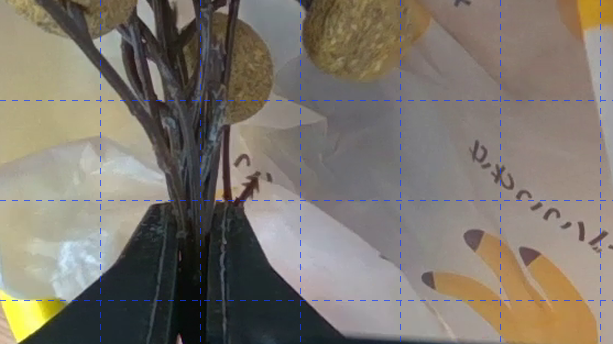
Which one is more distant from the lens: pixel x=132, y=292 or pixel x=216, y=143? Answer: pixel x=216, y=143
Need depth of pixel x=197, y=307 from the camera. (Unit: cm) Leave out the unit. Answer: 11
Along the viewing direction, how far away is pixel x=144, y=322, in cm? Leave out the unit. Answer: 8
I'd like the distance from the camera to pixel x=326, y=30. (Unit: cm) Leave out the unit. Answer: 13
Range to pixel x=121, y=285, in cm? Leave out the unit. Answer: 9
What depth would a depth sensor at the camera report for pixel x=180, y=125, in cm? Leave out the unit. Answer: 12
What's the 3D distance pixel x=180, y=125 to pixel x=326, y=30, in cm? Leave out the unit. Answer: 3
